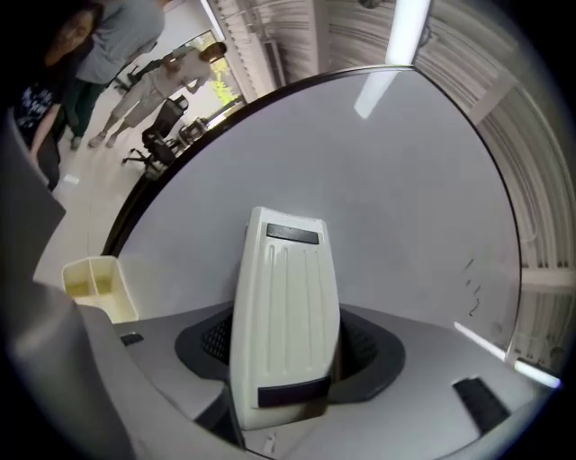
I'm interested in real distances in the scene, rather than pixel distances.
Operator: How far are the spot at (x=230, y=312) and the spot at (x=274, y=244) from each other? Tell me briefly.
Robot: That's roughly 0.053 m.
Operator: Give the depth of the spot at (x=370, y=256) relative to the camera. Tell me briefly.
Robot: About 0.096 m.
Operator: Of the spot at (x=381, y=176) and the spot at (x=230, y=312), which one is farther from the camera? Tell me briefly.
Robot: The more distant is the spot at (x=381, y=176).
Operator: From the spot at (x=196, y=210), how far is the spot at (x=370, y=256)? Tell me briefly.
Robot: approx 0.155 m
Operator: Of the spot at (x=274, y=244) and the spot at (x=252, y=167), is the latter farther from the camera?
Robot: yes
